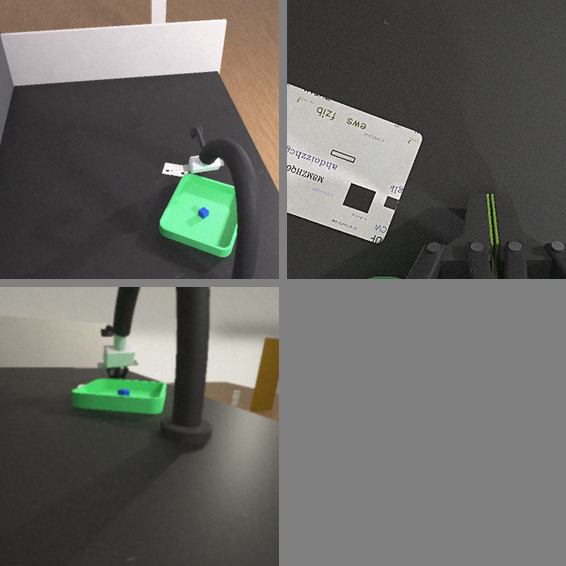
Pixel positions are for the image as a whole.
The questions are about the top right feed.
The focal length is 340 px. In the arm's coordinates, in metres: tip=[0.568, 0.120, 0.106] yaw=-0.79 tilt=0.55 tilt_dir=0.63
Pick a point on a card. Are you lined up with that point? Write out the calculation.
Card: at (311, 156)
Going straight down, the gripper lands at: (487, 208)
Error right in the picture: about -0.081 m
Error up in the picture: about 0.024 m
Picture right, in the arm's axes = (cos(yaw), sin(yaw)) = (cos(-0.79), sin(-0.79)) = (0.704, -0.710)
Picture up, in the arm's axes = (-sin(yaw), cos(yaw)) = (0.710, 0.704)
Move = error right * picture right + error up * picture up = -0.081 * (0.704, -0.710) + 0.024 * (0.710, 0.704) = (-0.040, 0.074) m
New position = tip + move = (0.568, 0.120) + (-0.040, 0.074) = (0.528, 0.194) m
Length of the move = sqrt((-0.040)^2 + 0.074^2) = 0.084 m
Lined up (within 0.02 m)? 0.084 >= 0.02, so no
